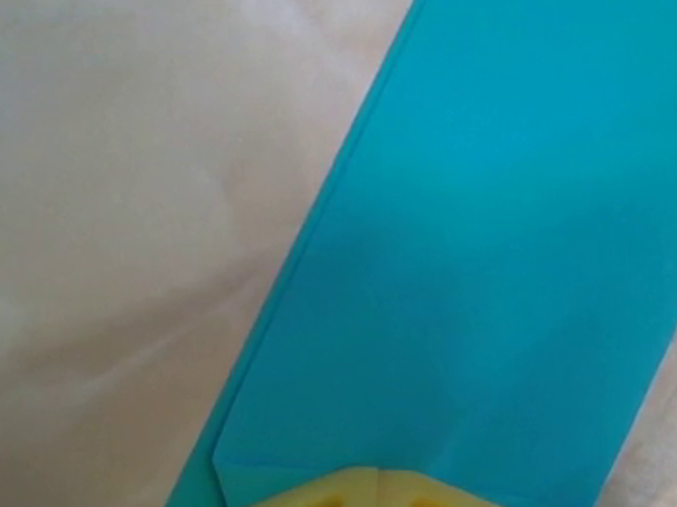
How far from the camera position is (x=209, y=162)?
0.211 feet

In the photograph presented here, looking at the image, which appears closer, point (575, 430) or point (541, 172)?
point (541, 172)

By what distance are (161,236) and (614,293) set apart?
0.272 feet

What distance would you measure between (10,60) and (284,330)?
0.04 metres

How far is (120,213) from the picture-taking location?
0.199ft

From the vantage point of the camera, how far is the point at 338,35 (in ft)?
0.23

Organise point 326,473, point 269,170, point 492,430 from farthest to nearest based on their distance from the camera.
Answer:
1. point 492,430
2. point 326,473
3. point 269,170

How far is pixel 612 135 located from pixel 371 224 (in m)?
0.04

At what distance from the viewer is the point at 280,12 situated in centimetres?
6.4

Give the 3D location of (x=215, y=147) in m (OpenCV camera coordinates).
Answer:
(-0.010, -0.009, 0.064)

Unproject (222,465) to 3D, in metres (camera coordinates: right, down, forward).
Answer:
(-0.012, 0.021, 0.078)

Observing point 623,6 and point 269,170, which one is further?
point 623,6

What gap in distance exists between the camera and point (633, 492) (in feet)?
0.52

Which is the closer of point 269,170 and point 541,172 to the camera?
point 269,170

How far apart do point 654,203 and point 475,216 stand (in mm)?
46

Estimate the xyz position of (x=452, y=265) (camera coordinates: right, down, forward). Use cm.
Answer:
(1.4, 0.1, 9.1)

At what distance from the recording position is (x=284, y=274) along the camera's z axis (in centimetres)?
7.4

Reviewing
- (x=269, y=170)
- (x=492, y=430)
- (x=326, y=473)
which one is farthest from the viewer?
(x=492, y=430)

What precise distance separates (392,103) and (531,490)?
3.05 inches

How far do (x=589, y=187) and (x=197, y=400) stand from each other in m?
0.06

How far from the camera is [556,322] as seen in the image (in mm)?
112

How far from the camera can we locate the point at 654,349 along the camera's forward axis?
0.14 meters

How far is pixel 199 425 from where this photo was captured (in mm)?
74
